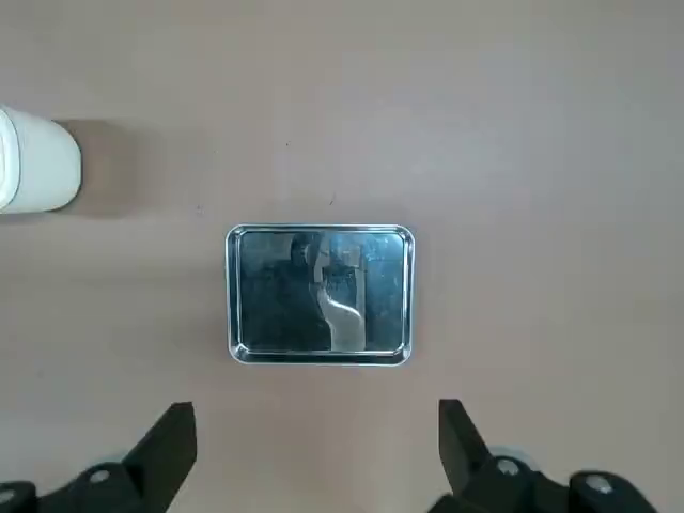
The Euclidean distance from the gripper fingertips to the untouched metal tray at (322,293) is 44.3 centimeters.
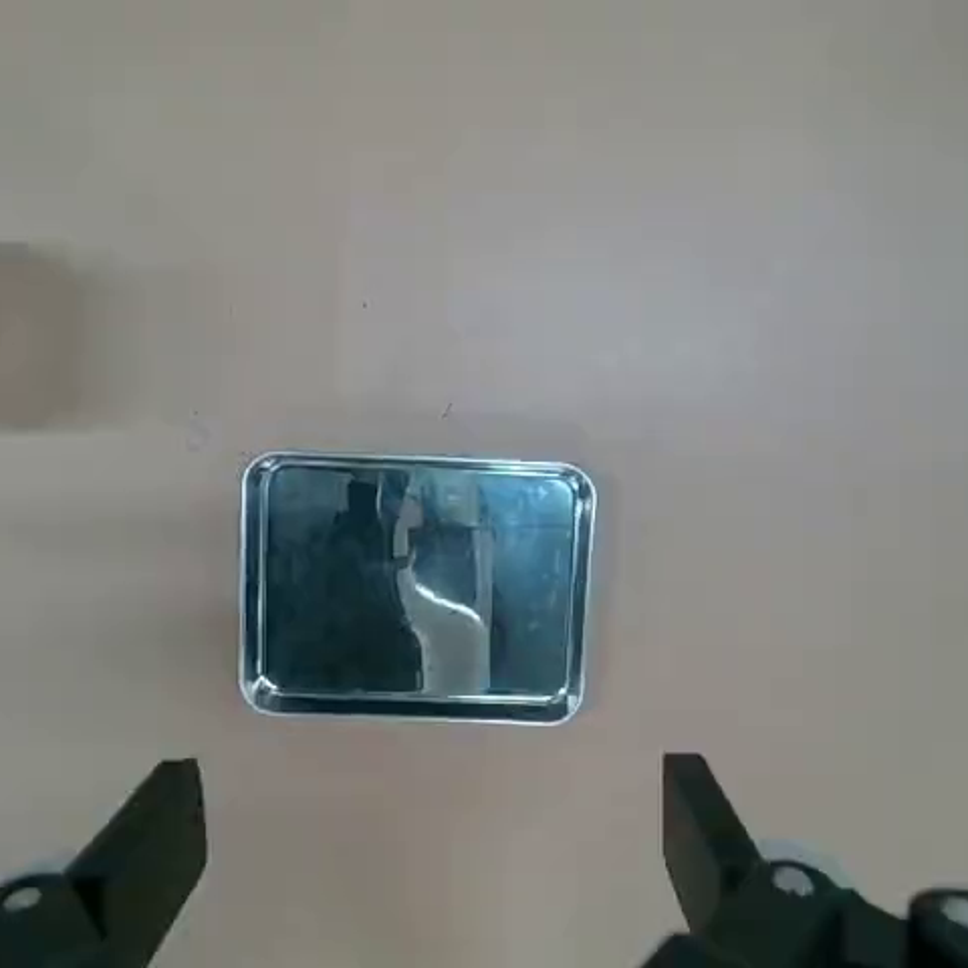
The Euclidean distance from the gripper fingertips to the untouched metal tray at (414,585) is 45.0 centimeters.
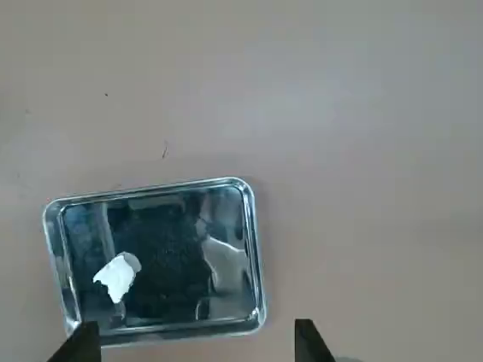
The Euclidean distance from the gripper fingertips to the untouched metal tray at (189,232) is 26.2 centimeters.
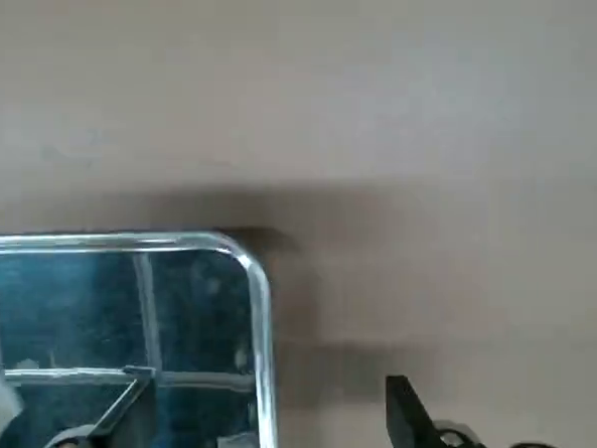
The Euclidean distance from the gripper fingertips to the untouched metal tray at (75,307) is 9.4 centimeters.
